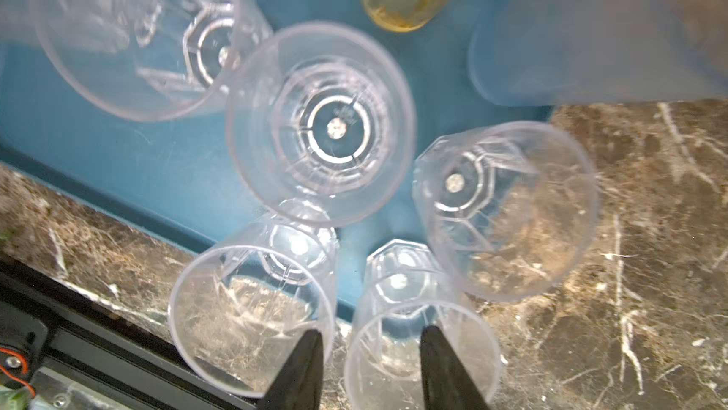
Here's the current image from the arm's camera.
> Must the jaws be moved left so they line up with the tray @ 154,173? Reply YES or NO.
YES.
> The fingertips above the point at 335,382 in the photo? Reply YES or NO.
YES.
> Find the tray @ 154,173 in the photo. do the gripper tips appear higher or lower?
In the photo, the gripper tips appear lower than the tray @ 154,173.
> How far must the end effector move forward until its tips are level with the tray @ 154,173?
That'd be 136 mm.
